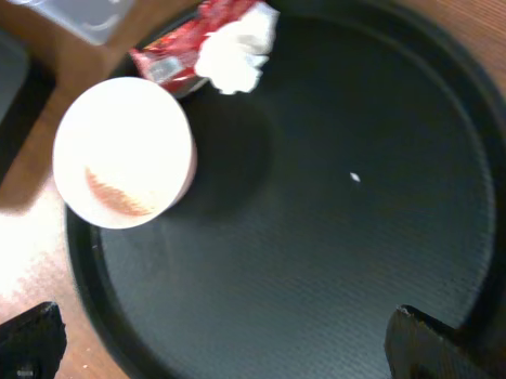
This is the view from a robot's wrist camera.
Operator: Identify whether the round white plastic cup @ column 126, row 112 is left or right of the gripper in the image.
Robot: Left.
Operator: Identify whether the round tray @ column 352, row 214 is left or right of the gripper in the image.
Robot: Right.
Operator: Still short of the round white plastic cup after the jaws advance 9.8 cm straight ahead? Answer yes or no.
Robot: Yes.
